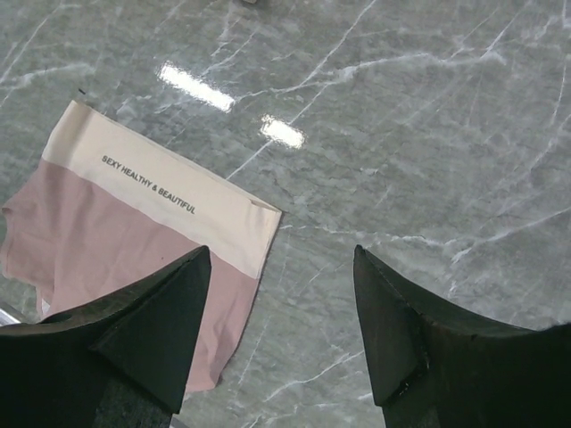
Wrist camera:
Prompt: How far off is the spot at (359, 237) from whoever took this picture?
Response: The camera is separated from the spot at (359, 237) by 36.4 cm.

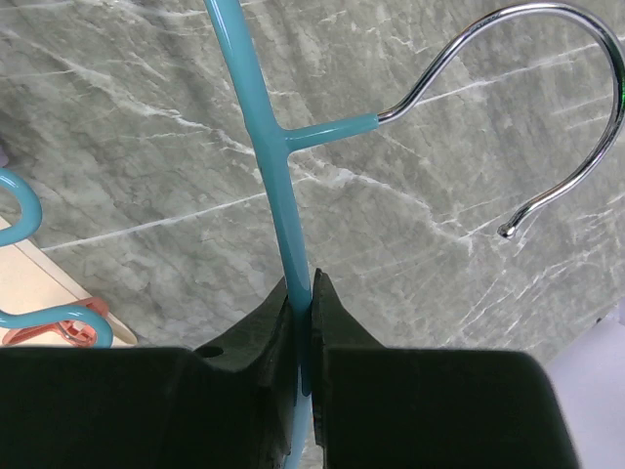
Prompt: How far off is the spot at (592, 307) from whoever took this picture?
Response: The camera is separated from the spot at (592, 307) by 46.0 cm.

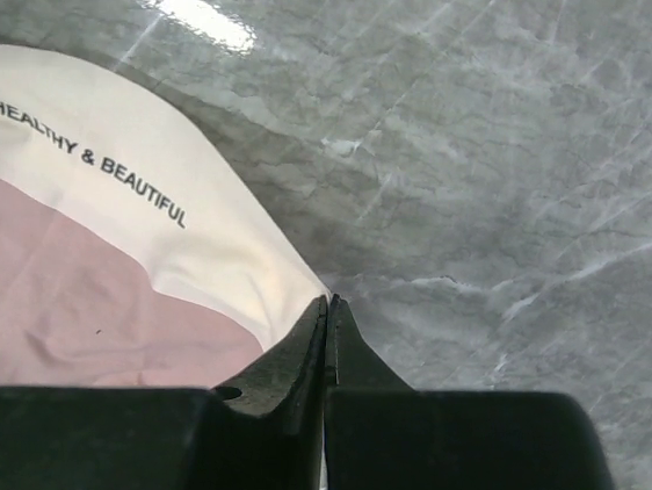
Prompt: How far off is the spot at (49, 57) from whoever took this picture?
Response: The camera is separated from the spot at (49, 57) by 20.3 cm.

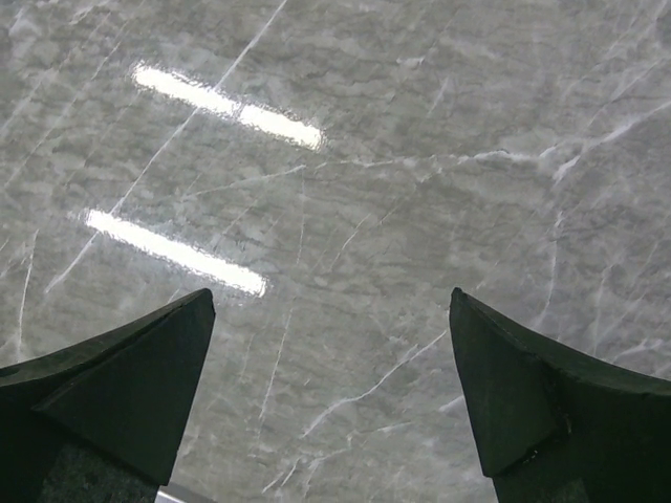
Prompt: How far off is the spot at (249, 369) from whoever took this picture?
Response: The camera is separated from the spot at (249, 369) by 30.4 cm.

